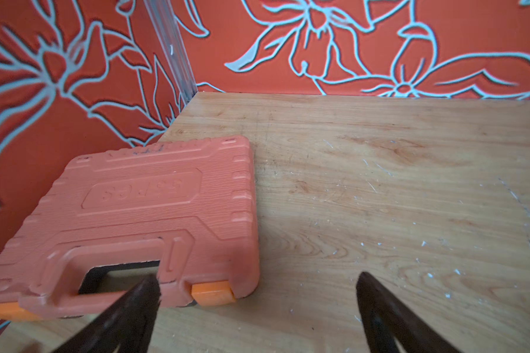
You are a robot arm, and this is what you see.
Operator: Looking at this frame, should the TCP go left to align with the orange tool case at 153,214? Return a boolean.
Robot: True
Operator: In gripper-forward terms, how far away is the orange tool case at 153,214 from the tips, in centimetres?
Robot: 10.4 cm
